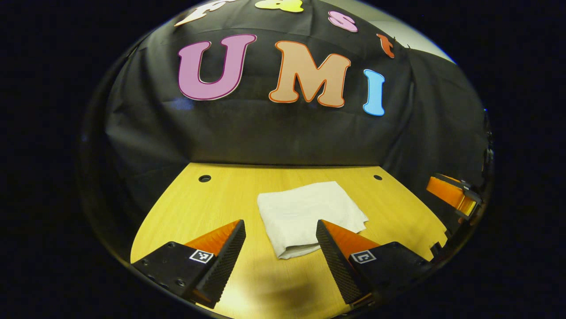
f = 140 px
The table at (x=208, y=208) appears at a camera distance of 38 cm.
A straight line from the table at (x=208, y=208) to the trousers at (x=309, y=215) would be 31 cm long.
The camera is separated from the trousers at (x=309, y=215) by 33 cm.
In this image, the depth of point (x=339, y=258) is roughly 7 cm.
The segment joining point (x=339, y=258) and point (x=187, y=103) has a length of 61 cm.
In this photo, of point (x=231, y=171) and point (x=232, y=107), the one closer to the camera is point (x=232, y=107).
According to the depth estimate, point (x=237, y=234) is 11 cm from the camera.
